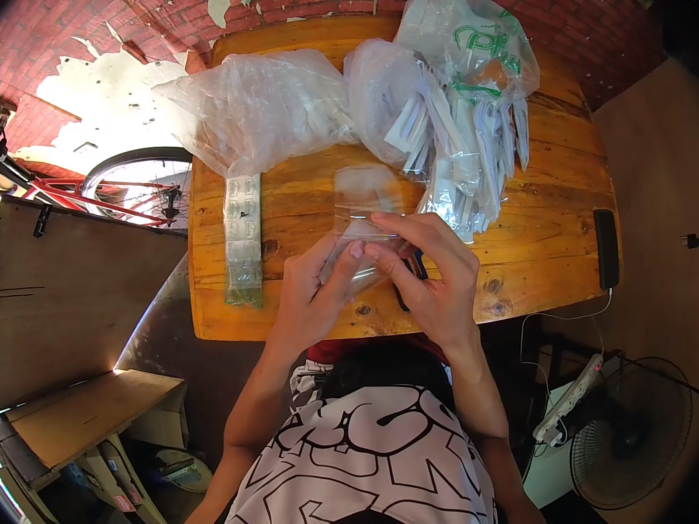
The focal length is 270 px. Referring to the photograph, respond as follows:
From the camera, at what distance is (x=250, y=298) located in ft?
1.135

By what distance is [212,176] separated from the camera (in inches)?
14.12

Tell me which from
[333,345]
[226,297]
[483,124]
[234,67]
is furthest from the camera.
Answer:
[333,345]

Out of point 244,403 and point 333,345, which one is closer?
point 244,403

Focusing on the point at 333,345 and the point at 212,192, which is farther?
the point at 333,345

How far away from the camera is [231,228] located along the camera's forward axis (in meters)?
0.344

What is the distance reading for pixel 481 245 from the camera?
362 mm

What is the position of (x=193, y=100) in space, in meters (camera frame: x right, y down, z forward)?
(-0.202, -0.214, 0.262)

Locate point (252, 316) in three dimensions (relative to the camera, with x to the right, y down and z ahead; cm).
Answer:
(-13.5, 7.7, 35.4)

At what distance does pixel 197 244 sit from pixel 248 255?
0.305 feet

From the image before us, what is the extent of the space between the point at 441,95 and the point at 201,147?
1.099 feet

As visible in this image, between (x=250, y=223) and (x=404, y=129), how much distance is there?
0.240 metres

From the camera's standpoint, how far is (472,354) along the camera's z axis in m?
0.257

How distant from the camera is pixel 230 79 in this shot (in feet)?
0.758

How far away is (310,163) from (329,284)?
204 mm

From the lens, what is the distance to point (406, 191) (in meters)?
0.360

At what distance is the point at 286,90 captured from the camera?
0.940 ft

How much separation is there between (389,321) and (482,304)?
0.142 meters

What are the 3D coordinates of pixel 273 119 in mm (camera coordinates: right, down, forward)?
(-91, -176, 287)

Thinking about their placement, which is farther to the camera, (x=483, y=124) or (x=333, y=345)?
(x=333, y=345)

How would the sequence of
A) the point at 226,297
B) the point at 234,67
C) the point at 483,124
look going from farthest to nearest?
the point at 226,297, the point at 483,124, the point at 234,67

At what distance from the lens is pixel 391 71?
0.252m

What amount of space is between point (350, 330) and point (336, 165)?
0.233 metres
